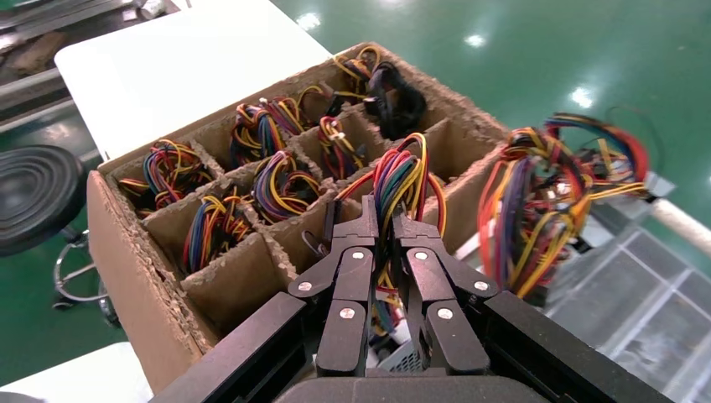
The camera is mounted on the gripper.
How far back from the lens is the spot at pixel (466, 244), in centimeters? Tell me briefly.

Measured from the camera, the spot at pixel (466, 244) is 46.9 centimeters away.

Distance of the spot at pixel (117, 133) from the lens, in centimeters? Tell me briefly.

The spot at pixel (117, 133) is at a depth of 75.6 centimeters.

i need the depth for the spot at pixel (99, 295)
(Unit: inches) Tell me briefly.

From the lens, the spot at pixel (99, 295) is about 45.7 inches away.

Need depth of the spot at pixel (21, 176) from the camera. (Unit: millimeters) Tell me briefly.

In this image, the depth of the spot at pixel (21, 176) is roughly 924 millimeters.

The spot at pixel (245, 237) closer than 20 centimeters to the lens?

No

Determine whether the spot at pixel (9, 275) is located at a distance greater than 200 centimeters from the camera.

No

